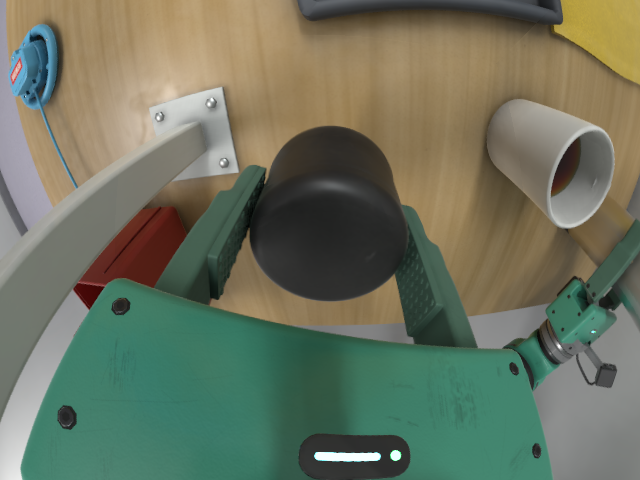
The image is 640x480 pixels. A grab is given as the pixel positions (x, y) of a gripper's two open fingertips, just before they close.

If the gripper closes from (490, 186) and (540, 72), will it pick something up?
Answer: No

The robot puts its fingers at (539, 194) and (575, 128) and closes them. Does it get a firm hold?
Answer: No

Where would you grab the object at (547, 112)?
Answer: [[534, 211], [580, 112]]

